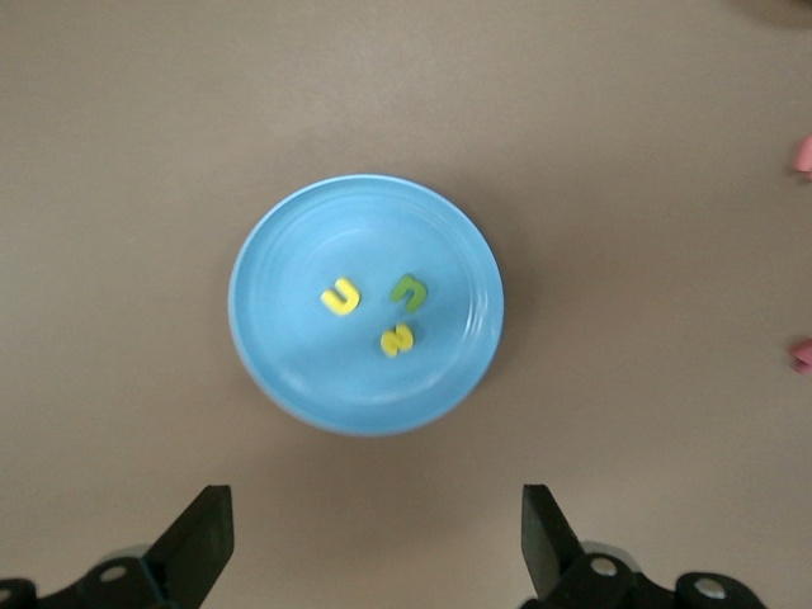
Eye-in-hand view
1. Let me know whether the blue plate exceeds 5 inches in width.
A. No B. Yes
B. Yes
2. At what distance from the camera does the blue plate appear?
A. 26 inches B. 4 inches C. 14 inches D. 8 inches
C. 14 inches
